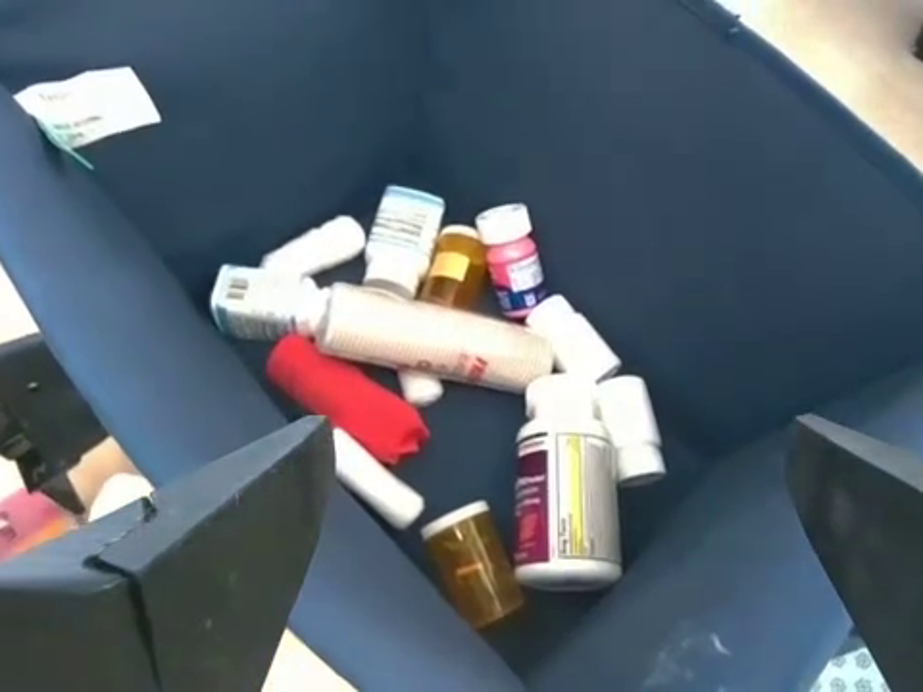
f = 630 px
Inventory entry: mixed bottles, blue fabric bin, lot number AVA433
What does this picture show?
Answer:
A gripper's dark jaws hover over a dark blue fabric bin holding white, amber and pink bottles, a rolled red item and a long pale cylinder.
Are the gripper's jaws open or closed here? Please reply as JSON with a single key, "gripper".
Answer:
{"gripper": "open"}
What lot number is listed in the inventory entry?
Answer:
The lot number listed is AVA433.
camera to the orange vial seen at (477, 560) distance pls
Don't use digits.
Answer:
thirty-eight centimetres
check: width of the orange vial seen at (477, 560) < 3 centimetres? Write 1 for yes and 0 for no.
Answer:
0
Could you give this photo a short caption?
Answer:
Assorted bottles in a blue fabric bin
